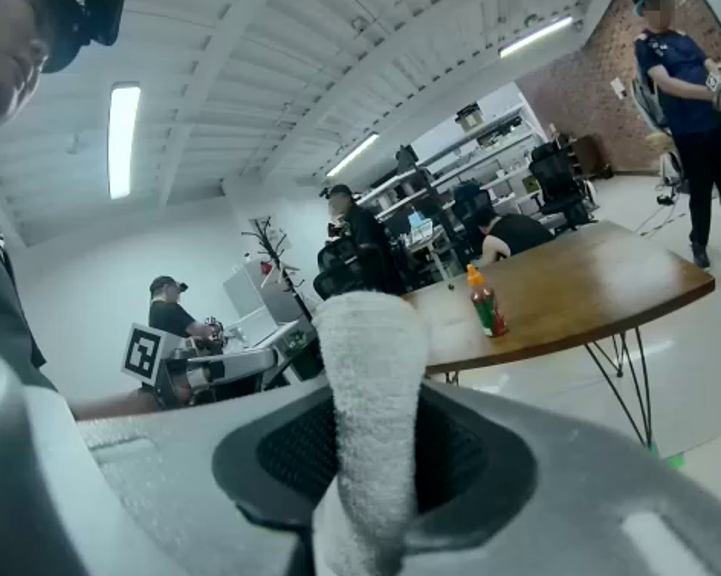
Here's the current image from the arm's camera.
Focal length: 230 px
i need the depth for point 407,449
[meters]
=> It's 0.081m away.
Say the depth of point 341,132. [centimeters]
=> Point 341,132 sits about 311.7cm away.
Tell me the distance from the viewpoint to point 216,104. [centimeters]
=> I'd say 157.3cm.
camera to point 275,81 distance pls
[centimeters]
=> Maybe 165.9cm.
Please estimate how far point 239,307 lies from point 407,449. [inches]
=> Somewhere around 112.2in.
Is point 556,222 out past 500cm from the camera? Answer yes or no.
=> No
